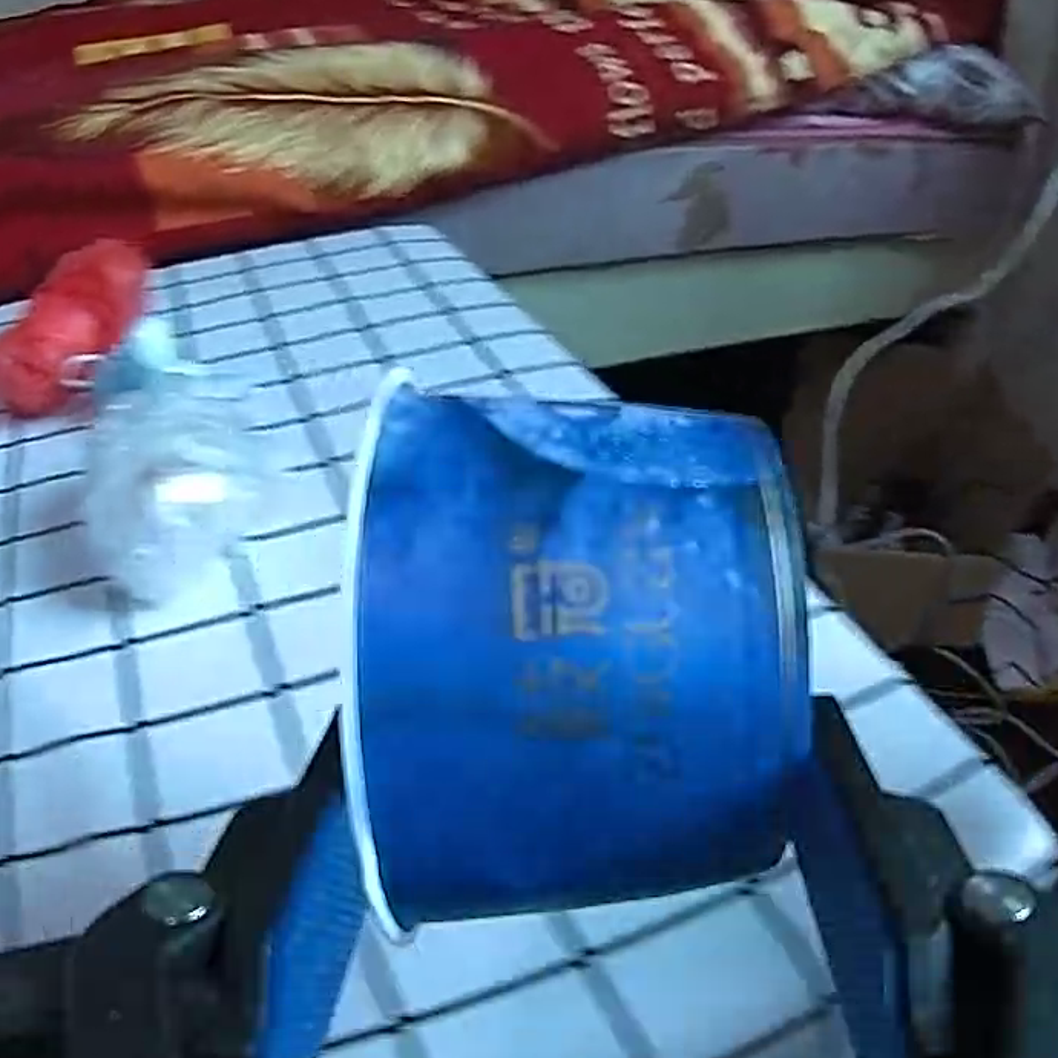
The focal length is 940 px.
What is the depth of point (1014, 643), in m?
0.88
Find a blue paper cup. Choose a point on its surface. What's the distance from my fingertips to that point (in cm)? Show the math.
Where the fingertips would meet: pixel (578, 726), depth: about 13.1 cm
Blue paper cup: pixel (580, 710), depth: about 10.0 cm
Forward = object depth - fingertip depth = 10.0 - 13.1 = -3.1 cm
Right of the fingertips: about 0.0 cm
Down from the fingertips: about -1.0 cm
Total distance = sqrt(forward^2 + right^2 + down^2) = sqrt((-3.1)^2 + 0.0^2 + (-1.0)^2) = 3.3 cm
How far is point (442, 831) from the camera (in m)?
0.10
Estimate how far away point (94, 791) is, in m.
0.23
